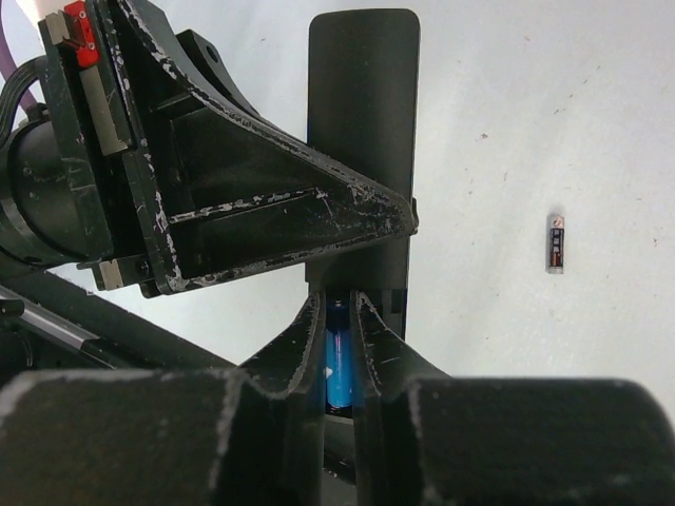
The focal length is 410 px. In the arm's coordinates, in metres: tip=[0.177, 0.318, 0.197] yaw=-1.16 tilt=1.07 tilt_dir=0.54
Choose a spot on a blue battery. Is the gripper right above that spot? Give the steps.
Blue battery: pixel (339, 334)
Spot straight below the gripper: (338, 302)
Offset right in the image: about -0.001 m
Offset up in the image: about -0.012 m
Image right, in the arm's axes = (cos(yaw), sin(yaw)) = (cos(-1.16), sin(-1.16)) = (0.399, -0.917)
Image up, in the arm's axes = (-sin(yaw), cos(yaw)) = (0.917, 0.399)
Move = offset right * image right + offset up * image up = -0.001 * (0.399, -0.917) + (-0.012) * (0.917, 0.399) = (-0.011, -0.004) m
Target = tip + move = (0.177, 0.318) + (-0.011, -0.004) = (0.166, 0.314) m
Length of the move = sqrt((-0.011)^2 + (-0.004)^2) = 0.012 m
Lined up (within 0.02 m)? 0.012 < 0.02, so yes
